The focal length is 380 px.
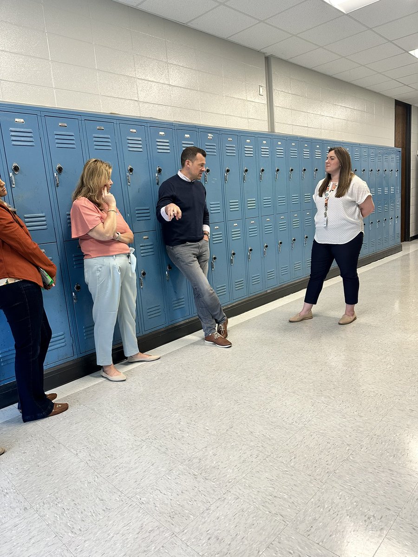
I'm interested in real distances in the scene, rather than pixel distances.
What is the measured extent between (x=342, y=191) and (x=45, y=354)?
8.89 feet

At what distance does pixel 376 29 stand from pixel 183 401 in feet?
15.6

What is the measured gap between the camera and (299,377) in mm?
2605

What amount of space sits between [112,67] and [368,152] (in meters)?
4.67

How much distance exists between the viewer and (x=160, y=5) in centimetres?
351

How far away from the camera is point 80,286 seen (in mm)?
2885

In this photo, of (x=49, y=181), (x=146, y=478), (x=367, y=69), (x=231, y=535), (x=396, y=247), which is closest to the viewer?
(x=231, y=535)

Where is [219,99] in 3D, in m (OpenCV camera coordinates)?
(0.12, -2.12, 4.47)

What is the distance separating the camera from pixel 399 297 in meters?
4.36

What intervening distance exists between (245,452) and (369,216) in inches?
223

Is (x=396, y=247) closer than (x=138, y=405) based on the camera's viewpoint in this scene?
No

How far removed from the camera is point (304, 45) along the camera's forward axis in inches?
187

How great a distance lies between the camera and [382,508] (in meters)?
1.46

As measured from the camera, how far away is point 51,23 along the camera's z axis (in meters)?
3.08

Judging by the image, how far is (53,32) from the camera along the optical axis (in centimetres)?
310

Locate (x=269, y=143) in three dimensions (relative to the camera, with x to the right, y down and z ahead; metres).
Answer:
(0.71, -1.58, 4.43)

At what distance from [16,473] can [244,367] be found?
1.58m

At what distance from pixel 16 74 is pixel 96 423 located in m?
2.69

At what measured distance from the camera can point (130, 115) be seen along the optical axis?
3703 millimetres

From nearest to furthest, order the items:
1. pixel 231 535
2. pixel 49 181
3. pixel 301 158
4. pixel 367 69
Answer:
pixel 231 535 → pixel 49 181 → pixel 301 158 → pixel 367 69

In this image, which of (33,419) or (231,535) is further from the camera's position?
(33,419)

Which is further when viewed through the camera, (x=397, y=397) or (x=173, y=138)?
(x=173, y=138)

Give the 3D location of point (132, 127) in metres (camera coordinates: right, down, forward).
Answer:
(-0.63, -1.25, 3.12)
